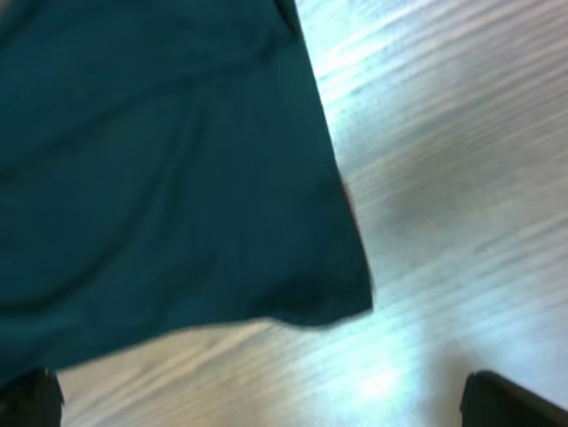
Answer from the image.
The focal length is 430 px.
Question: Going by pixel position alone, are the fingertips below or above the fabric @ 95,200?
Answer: below

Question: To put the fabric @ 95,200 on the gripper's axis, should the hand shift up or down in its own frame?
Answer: down

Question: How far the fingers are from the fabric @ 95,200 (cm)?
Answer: 31.8 cm

